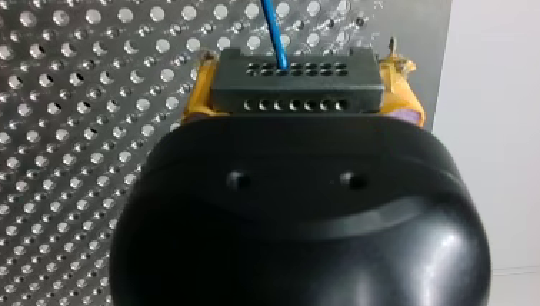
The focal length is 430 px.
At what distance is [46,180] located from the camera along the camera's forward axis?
33.0cm

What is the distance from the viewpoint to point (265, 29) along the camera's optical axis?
28.5cm

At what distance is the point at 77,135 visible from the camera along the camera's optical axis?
1.027 feet

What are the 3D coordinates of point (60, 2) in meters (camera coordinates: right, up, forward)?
(-0.130, 0.094, 0.270)

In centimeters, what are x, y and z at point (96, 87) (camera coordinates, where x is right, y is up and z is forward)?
(-11.9, 4.5, 29.7)

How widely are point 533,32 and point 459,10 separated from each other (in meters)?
0.173

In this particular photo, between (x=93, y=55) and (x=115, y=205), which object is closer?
(x=93, y=55)

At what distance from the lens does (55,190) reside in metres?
0.334

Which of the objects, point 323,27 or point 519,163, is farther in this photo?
point 519,163

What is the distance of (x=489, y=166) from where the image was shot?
3.562 feet

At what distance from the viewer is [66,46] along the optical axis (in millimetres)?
286

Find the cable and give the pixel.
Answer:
[269,13]

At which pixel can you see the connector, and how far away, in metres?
(293, 82), 0.116 metres

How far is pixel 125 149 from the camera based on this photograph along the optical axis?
0.321 meters

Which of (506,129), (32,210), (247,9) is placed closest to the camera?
(247,9)

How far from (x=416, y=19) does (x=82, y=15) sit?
0.218 metres

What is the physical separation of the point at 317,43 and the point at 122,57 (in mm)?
132

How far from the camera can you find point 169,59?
0.291 m
